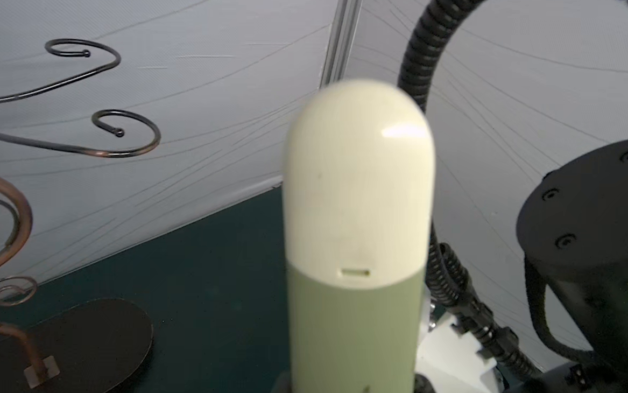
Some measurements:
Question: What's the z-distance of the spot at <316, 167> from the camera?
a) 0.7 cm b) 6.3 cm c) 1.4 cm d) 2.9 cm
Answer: b

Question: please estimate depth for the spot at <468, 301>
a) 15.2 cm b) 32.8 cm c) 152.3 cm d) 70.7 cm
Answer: a

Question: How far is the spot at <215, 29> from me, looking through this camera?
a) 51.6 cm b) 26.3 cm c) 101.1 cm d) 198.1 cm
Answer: a

